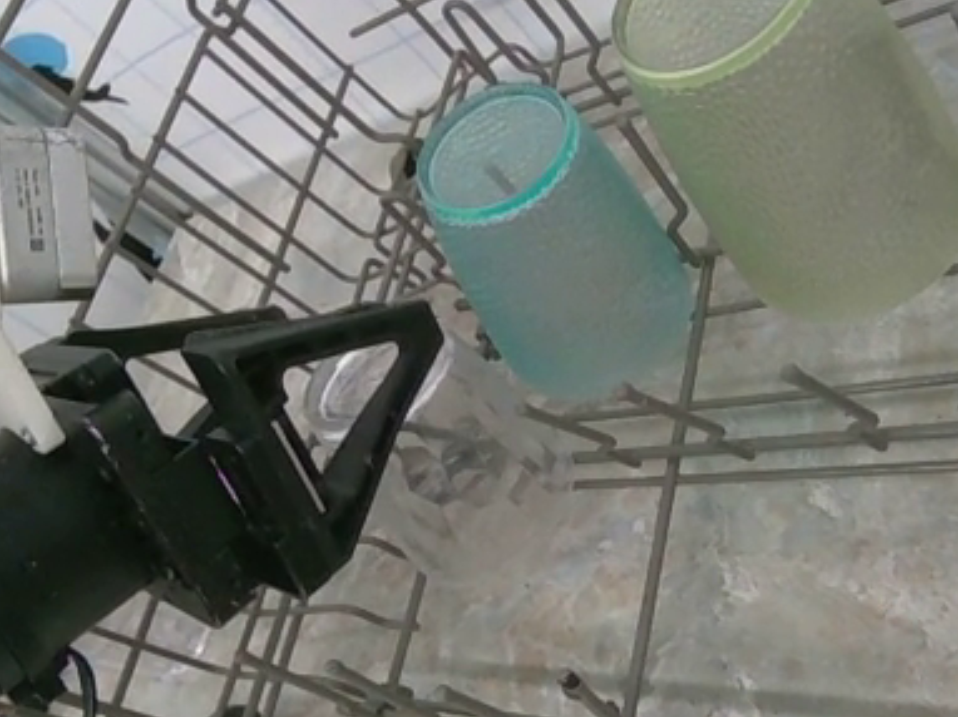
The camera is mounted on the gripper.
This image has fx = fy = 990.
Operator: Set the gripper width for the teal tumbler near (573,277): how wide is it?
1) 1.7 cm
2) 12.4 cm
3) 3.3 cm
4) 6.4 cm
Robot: 4
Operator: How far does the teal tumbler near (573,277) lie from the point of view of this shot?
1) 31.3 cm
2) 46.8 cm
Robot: 1
